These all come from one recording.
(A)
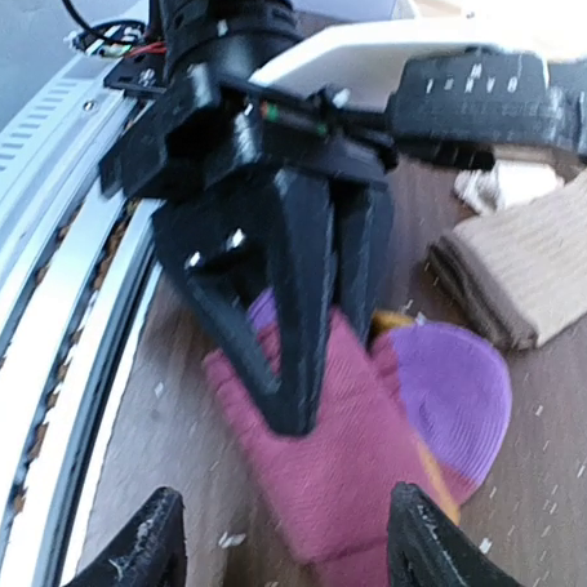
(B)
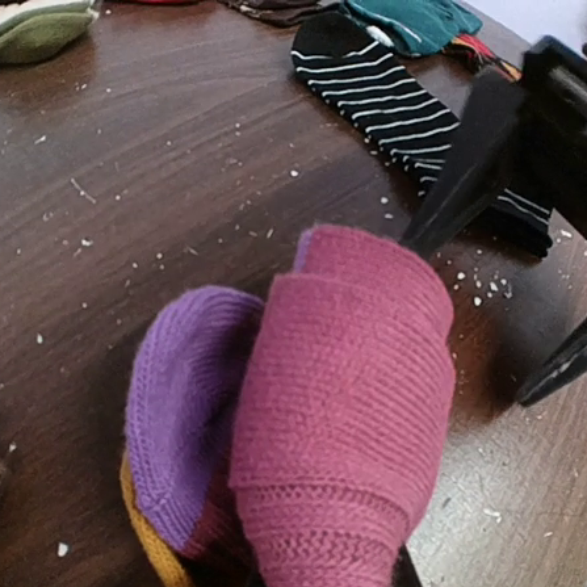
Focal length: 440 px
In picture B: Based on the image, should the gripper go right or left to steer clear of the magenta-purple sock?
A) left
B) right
B
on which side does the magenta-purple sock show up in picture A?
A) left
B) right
B
